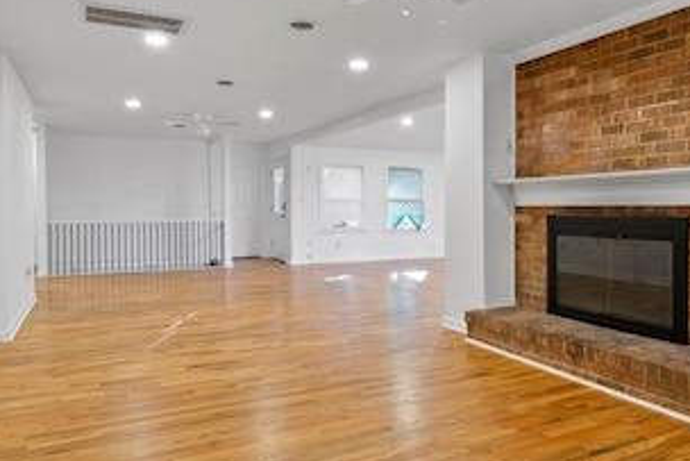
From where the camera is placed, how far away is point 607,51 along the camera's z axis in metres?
3.82

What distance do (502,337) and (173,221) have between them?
754 cm

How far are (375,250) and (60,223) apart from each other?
5.84 metres

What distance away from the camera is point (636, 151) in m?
3.66

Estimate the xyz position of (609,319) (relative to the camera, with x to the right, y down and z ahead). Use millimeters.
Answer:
(1911, 619, 3925)

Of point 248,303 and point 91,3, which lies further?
point 248,303

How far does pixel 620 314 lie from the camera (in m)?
3.85

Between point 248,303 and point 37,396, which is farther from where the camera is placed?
point 248,303

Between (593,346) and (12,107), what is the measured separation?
509 cm

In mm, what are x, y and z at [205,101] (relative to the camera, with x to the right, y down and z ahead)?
(-1724, -1625, 6473)

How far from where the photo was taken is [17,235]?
16.5ft

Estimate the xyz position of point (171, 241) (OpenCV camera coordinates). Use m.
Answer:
(-3.32, 0.16, 10.21)

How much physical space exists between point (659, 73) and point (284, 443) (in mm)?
3255

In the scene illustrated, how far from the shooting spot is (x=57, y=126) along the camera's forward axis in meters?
8.53

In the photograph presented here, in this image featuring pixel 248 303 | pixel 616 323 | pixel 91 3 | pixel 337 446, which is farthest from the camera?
pixel 248 303

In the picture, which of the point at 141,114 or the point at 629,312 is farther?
the point at 141,114

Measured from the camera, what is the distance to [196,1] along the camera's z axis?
128 inches

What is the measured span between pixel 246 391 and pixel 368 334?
1.64 metres

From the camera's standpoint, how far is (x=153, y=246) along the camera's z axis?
33.2 feet

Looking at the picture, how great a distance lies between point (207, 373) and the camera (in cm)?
374

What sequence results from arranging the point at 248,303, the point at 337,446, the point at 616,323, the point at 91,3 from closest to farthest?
the point at 337,446
the point at 91,3
the point at 616,323
the point at 248,303

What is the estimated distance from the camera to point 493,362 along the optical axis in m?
3.97

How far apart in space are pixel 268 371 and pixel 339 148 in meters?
7.01
